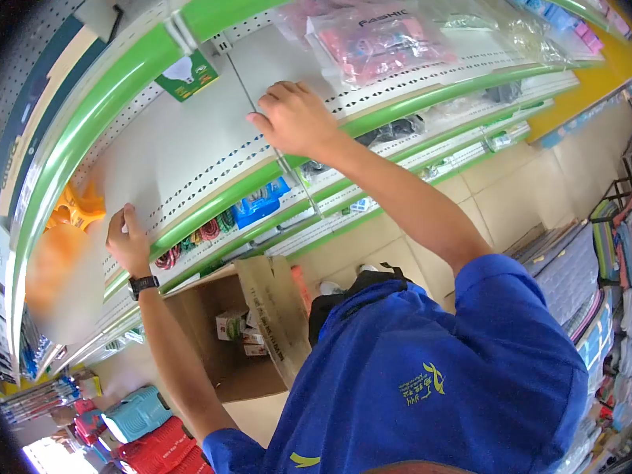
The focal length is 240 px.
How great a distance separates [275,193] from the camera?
0.655 meters

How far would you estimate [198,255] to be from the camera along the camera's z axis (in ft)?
2.386

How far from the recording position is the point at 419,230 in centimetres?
31.5

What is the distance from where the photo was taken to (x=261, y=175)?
365mm

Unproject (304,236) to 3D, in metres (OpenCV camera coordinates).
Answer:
(-0.070, -0.006, 1.483)

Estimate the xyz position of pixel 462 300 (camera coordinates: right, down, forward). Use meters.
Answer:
(0.175, 0.076, 0.247)

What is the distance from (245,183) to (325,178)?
14.10 inches

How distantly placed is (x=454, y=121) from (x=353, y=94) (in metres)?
0.552

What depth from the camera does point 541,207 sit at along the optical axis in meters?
1.840

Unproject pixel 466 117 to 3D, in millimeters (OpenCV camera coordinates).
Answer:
(533, -439, 673)

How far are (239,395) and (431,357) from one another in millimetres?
1131

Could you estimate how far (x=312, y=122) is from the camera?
0.285 metres

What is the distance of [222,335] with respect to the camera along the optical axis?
98.9 cm

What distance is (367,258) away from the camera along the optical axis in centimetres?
171.9

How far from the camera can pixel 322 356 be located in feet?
1.284

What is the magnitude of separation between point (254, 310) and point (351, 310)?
29.1cm
